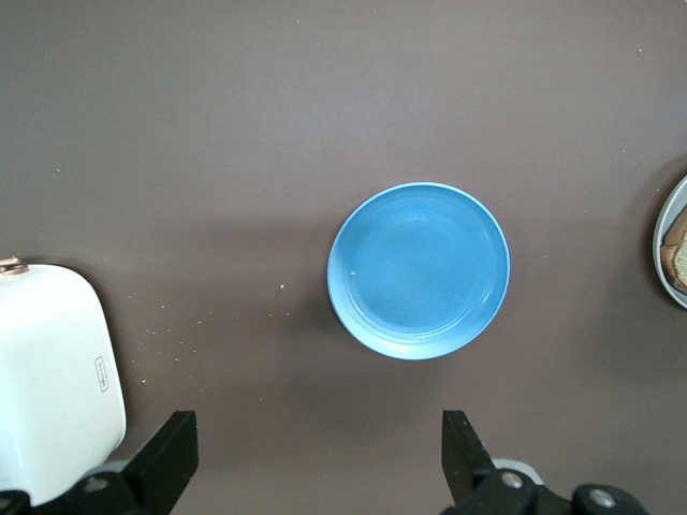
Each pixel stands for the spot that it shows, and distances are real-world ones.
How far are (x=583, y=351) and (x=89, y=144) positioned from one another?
60.8cm

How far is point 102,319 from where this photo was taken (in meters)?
0.440

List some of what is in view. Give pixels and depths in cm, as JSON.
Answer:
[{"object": "white toaster", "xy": [48, 364], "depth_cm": 35.7}, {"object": "blue plate", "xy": [419, 271], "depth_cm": 46.8}]

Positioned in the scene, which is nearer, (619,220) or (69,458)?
(69,458)

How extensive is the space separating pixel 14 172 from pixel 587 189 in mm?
612

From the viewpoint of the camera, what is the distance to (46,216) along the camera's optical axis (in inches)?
17.05

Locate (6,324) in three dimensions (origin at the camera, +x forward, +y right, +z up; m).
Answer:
(0.326, -0.269, -0.049)

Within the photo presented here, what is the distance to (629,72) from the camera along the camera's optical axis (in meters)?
0.438

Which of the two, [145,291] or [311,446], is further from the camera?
[311,446]

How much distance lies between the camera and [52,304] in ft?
1.238

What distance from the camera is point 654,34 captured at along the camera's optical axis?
1.414 feet

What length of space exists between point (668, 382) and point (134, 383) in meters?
0.663

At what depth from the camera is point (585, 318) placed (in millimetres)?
502

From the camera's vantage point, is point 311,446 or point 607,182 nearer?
point 607,182

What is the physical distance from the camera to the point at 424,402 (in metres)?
0.514

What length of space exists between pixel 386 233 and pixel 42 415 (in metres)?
0.356

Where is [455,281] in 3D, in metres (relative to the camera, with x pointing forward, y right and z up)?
(0.472, 0.123, -0.022)

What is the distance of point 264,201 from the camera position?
1.460 ft
